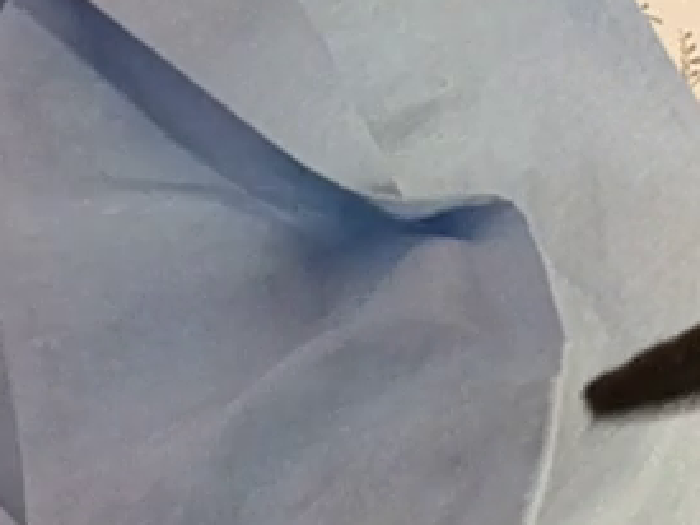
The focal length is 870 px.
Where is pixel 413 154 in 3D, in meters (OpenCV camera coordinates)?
(0.020, -0.034, 0.271)

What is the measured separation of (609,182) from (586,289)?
4.4 centimetres

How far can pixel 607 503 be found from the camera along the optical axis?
0.886 feet

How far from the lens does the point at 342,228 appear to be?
24.5cm

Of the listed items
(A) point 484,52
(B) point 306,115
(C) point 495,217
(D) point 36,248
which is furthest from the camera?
(A) point 484,52

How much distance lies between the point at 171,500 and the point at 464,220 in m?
0.120

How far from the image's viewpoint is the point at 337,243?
0.243 meters

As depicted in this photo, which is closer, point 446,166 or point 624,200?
point 446,166

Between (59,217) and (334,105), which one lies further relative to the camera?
(334,105)

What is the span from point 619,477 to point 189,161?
0.171 metres

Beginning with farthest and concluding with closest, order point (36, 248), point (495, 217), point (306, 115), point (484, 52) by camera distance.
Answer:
point (484, 52)
point (495, 217)
point (306, 115)
point (36, 248)

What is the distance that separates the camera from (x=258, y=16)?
0.785ft

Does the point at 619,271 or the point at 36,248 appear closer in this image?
the point at 36,248

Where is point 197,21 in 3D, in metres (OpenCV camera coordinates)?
(-0.043, -0.066, 0.231)

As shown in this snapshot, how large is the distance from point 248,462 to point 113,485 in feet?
0.113

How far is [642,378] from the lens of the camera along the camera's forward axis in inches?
3.04

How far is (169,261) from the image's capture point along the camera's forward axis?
0.743 ft

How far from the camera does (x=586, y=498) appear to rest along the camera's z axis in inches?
10.53

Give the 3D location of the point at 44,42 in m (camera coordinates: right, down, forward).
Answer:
(-0.085, -0.060, 0.225)

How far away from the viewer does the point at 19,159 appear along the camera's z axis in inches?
8.59

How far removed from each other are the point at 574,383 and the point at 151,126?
0.508 feet

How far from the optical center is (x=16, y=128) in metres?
0.219

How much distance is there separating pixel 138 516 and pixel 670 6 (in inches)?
11.64
